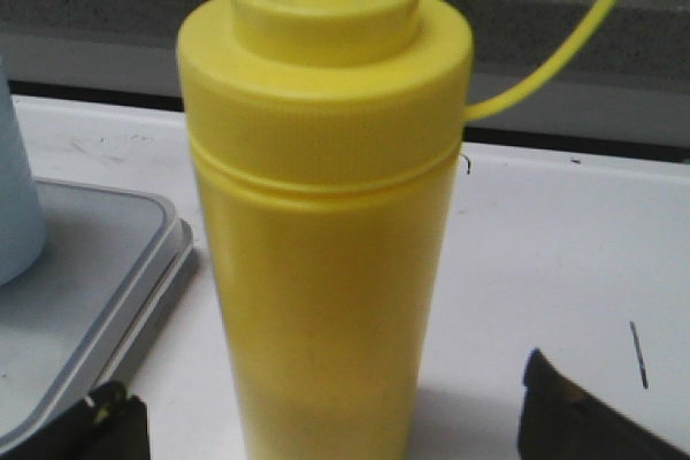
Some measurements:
Camera distance of the bottle at <328, 112>? Answer in a sentence. Answer: In camera coordinates, the bottle at <328, 112> has a depth of 4.1 inches.
Is the scale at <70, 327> less than 3 inches away from the gripper tips or not? Return a boolean. Answer: False
Gripper needs to face the bottle at <328, 112>. What's the shift across and up/down? Answer in a sentence. Answer: To line the gripper up with the bottle at <328, 112>, it should move 0.0 inches to the left and 2.4 inches up.
